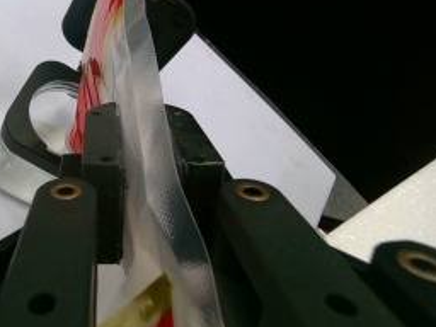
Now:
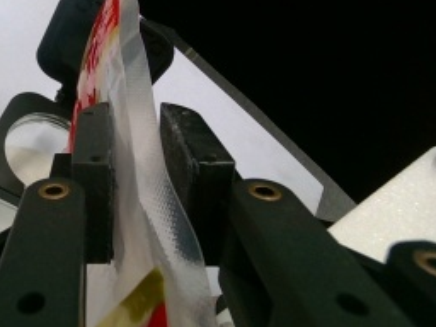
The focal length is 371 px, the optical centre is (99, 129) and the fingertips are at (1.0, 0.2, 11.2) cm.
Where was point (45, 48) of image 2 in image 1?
[70, 18]
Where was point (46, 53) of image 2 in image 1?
[71, 23]
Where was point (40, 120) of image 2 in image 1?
[62, 88]
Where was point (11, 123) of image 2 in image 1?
[35, 89]
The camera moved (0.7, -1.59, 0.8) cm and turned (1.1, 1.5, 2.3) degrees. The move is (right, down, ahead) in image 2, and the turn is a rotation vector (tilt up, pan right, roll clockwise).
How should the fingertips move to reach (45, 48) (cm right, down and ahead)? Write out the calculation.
In image 1: (70, 18)
Lens distortion: small
With the camera's turn undone = (70, 18) rotated by (-1.1, -1.5, -2.3) degrees = (56, 27)
Parallax in y = 27 − 48 = -21 px
Pixels from centre = 27 − 129 = -102 px
Depth = (focal length × move down − pixels from centre × move ahead) ÷ parallax = (371 × (-1.59) − (-102) × 0.8) ÷ (-21) = (-589.89 − (-81.6)) ÷ (-21) = -508.29 ÷ (-21) = 24.2 cm
Right of the camera = (x − centre x) × depth ÷ focal length = (45 − 99) × 24.2 ÷ 371 = -3.5 cm
Down from the camera = (y − centre y) × depth ÷ focal length = (48 − 129) × 24.2 ÷ 371 = -5.3 cm
Offset = (right, down, depth) − fingertips = (-3.5, -5.3, 24.2) − (1.0, 0.2, 11.2) = (-4.5, -5.5, 13.0) cm
Between the fingers? no
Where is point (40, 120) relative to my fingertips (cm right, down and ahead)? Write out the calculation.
In image 1: (62, 88)
Lens distortion: small
With the camera's turn undone = (62, 88) rotated by (-1.1, -1.5, -2.3) degrees = (51, 97)
Parallax in y = 97 − 120 = -23 px
Pixels from centre = 97 − 129 = -32 px
Depth = (focal length × move down − pixels from centre × move ahead) ÷ parallax = (371 × (-1.59) − (-32) × 0.8) ÷ (-23) = (-589.89 − (-25.6)) ÷ (-23) = -564.29 ÷ (-23) = 24.5 cm
Right of the camera = (x − centre x) × depth ÷ focal length = (40 − 99) × 24.5 ÷ 371 = -3.9 cm
Down from the camera = (y − centre y) × depth ÷ focal length = (120 − 129) × 24.5 ÷ 371 = -0.6 cm
Offset = (right, down, depth) − fingertips = (-3.9, -0.6, 24.5) − (1.0, 0.2, 11.2) = (-4.9, -0.8, 13.3) cm
Between the fingers? no
